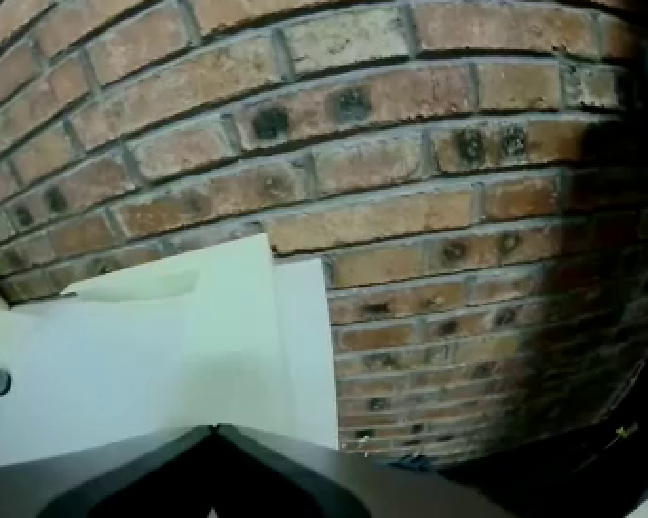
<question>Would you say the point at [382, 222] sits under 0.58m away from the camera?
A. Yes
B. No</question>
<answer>A.</answer>
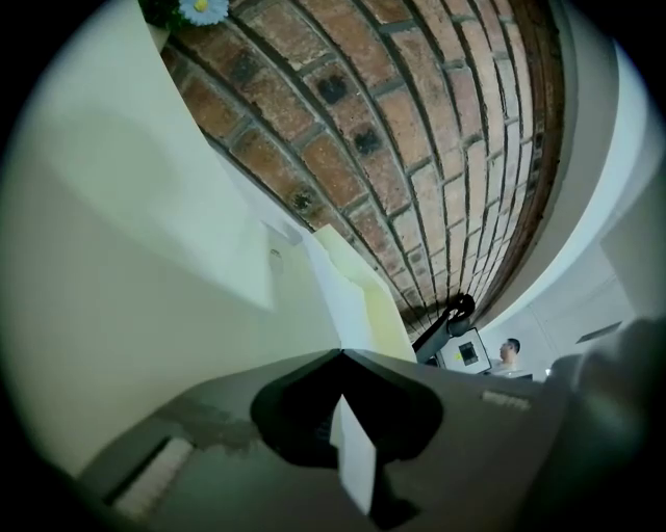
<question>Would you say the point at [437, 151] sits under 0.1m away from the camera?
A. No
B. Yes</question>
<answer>A.</answer>
